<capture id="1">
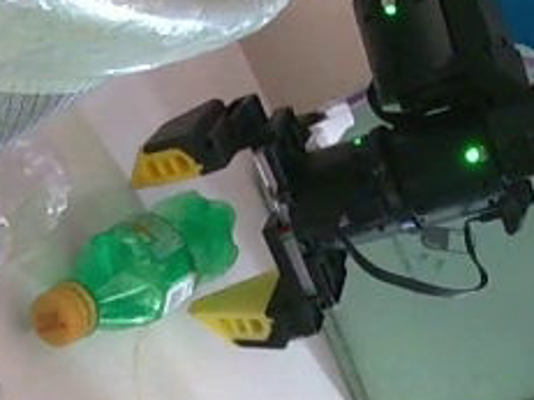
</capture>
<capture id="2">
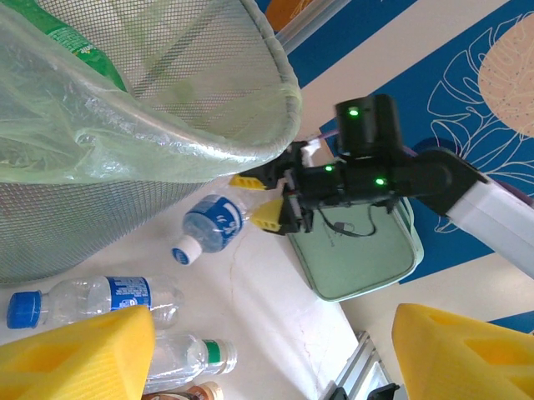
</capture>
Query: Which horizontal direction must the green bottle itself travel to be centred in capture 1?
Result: right
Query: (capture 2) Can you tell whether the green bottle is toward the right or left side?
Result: left
